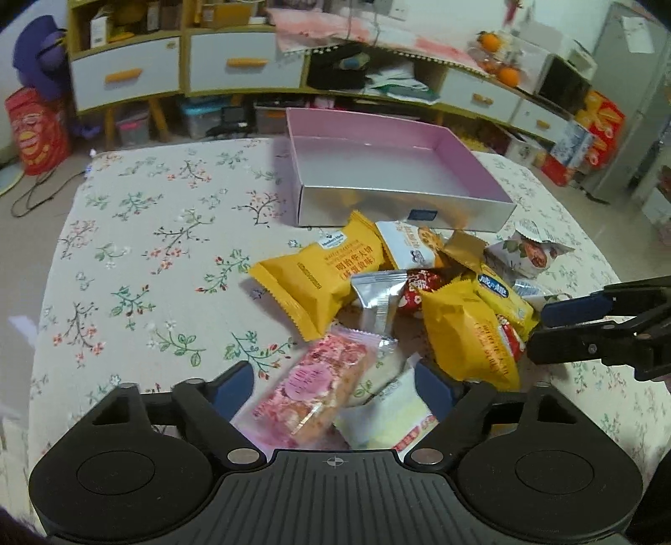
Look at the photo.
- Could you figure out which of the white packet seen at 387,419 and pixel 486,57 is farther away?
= pixel 486,57
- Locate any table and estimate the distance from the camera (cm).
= 146,251, 23.9 cm
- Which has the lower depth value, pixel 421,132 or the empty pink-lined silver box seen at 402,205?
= empty pink-lined silver box seen at 402,205
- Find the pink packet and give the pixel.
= 312,394
